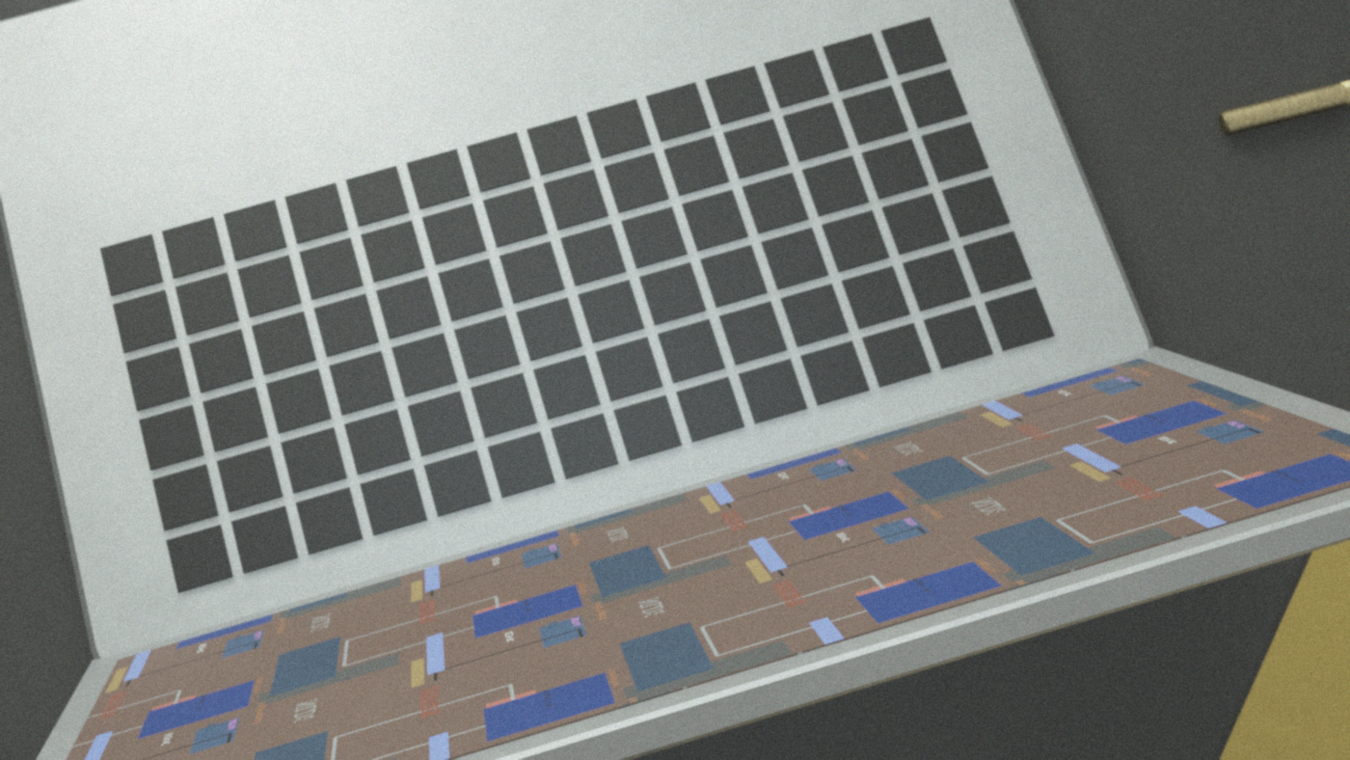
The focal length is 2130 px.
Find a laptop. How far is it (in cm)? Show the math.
Location: (589, 369)
Edge pixels: (35, 380), (1255, 380)
Apparent span = 1255 − 35 = 1220 px
Physical span ≈ 34.7 cm
Distance = focal length × physical span ÷ apparent span = 2130 × 34.7 ÷ 1220 = 60.6 cm
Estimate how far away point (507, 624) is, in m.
0.511
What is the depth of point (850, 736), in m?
0.597
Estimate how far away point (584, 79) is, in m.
0.656
